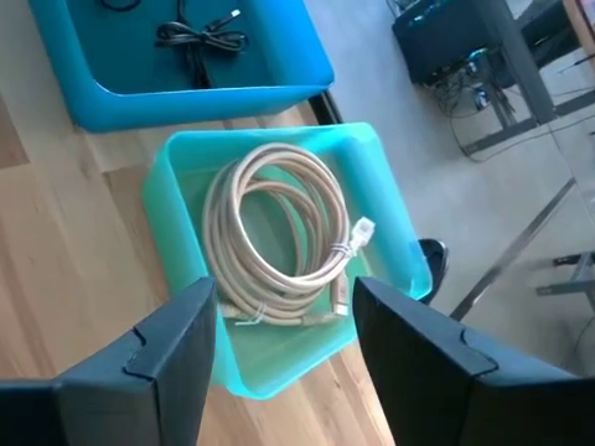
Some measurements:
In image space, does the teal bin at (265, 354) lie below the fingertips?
yes
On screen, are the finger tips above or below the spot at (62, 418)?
above
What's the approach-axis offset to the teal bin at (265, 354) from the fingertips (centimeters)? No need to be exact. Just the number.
19
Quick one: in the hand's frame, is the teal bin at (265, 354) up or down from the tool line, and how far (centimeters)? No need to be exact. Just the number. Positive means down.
17
